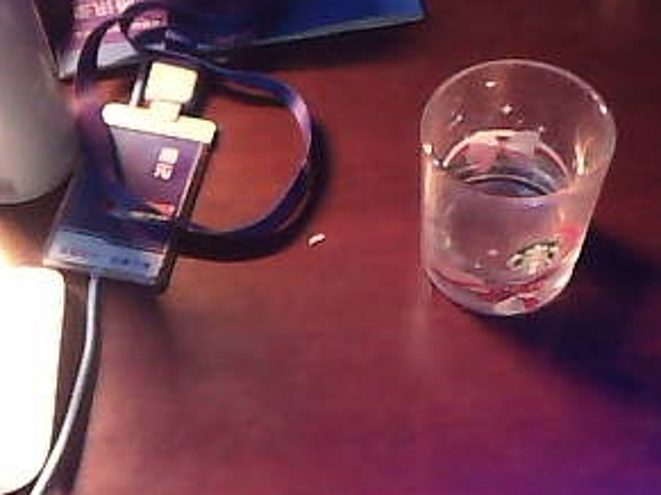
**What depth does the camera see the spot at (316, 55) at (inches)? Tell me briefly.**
From the viewpoint of this photo, the spot at (316, 55) is 22.6 in away.

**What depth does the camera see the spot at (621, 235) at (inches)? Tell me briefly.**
From the viewpoint of this photo, the spot at (621, 235) is 19.7 in away.

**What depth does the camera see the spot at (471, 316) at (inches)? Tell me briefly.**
From the viewpoint of this photo, the spot at (471, 316) is 18.8 in away.

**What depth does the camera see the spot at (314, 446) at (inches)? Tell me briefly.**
From the viewpoint of this photo, the spot at (314, 446) is 17.4 in away.

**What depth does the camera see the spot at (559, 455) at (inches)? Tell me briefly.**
From the viewpoint of this photo, the spot at (559, 455) is 17.2 in away.

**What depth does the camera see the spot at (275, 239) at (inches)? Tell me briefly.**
From the viewpoint of this photo, the spot at (275, 239) is 19.9 in away.

